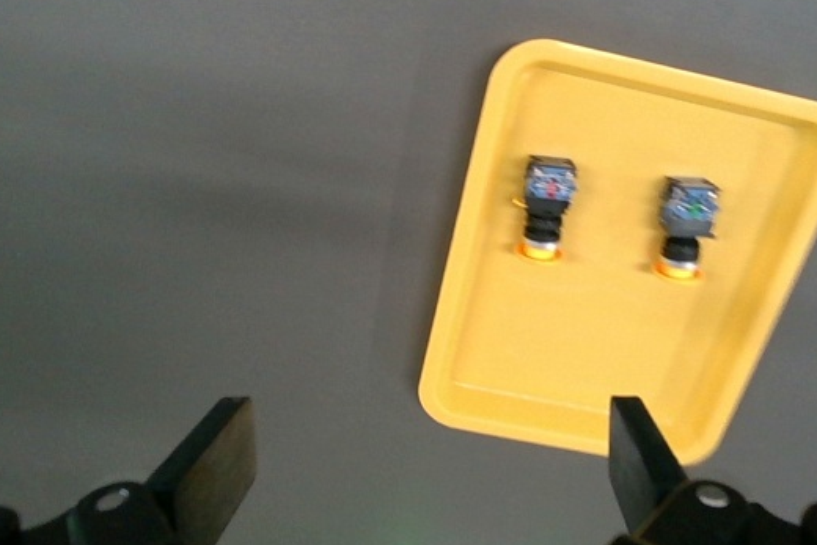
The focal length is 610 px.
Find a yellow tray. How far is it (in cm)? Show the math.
Location: (534, 344)
Opposite edges: (456, 222), (784, 299)
Span in pixels = sqrt((784 - 456)^2 + (299 - 222)^2) = 337 px
True span ≈ 26.6 cm
Distance = focal length * true span / span in pixels = 610 * 26.6 / 337 = 48.1 cm
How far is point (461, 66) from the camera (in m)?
0.447
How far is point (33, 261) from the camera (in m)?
0.510
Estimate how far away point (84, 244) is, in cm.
50.4
